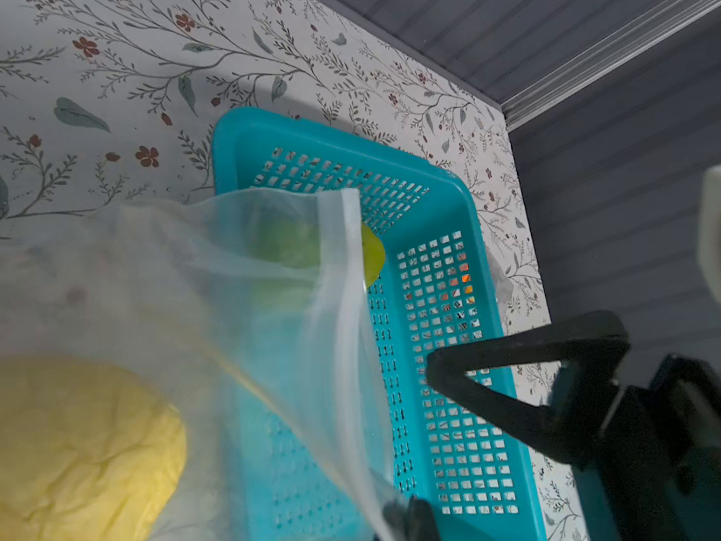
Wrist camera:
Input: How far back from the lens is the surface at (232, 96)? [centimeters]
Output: The surface at (232, 96) sits about 40.4 centimeters away.
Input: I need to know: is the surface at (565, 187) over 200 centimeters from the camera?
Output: No.
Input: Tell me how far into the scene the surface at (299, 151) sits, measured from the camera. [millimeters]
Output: Estimated at 315 millimeters.
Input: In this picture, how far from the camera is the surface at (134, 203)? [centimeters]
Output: Maybe 31.1 centimeters.
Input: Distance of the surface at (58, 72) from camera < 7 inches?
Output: No.
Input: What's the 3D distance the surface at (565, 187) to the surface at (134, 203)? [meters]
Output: Around 0.697 meters, point to point.
